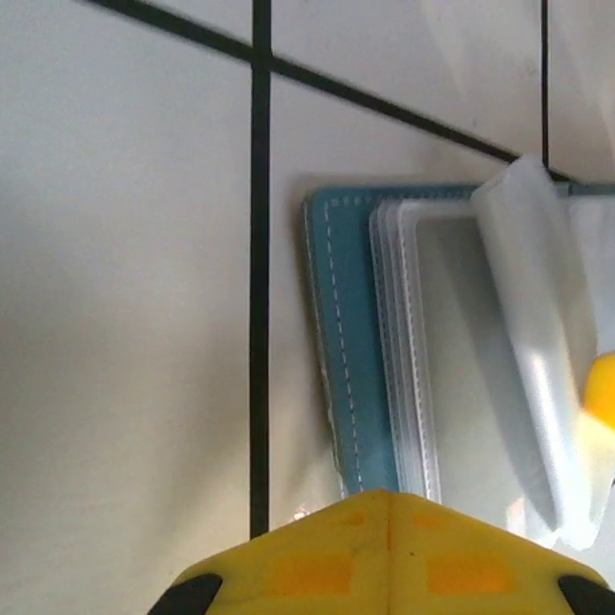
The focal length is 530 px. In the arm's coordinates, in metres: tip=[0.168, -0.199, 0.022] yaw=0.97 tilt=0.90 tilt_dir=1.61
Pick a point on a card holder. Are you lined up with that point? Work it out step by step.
Card holder: at (347, 336)
Spot straight below the gripper: (331, 500)
Error right in the picture ≈ -0.002 m
Error up in the picture ≈ 0.033 m
Picture right, in the arm's axes = (cos(yaw), sin(yaw)) = (cos(0.97), sin(0.97)) = (0.565, 0.825)
Picture up, in the arm's axes = (-sin(yaw), cos(yaw)) = (-0.825, 0.565)
Move = error right × picture right + error up × picture up = -0.002 × (0.565, 0.825) + 0.033 × (-0.825, 0.565) = (-0.028, 0.017) m
Goal = tip + move = (0.168, -0.199) + (-0.028, 0.017) = (0.140, -0.182) m
Length of the move = √((-0.028)² + 0.017²) = 0.033 m
Lined up (within 0.02 m)? 0.033 ≥ 0.02, so no
